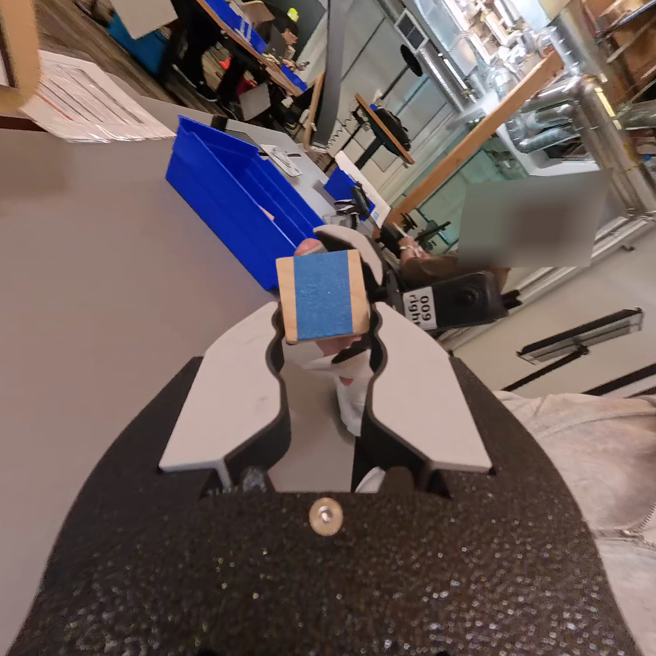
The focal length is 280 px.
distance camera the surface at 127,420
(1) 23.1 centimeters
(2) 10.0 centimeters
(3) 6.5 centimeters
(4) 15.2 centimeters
1
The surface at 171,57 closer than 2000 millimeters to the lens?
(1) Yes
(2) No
2
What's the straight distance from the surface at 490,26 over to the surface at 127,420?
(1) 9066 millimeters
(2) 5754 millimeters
2
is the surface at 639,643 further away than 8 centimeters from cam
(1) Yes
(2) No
1
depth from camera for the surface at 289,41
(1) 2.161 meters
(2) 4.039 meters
2
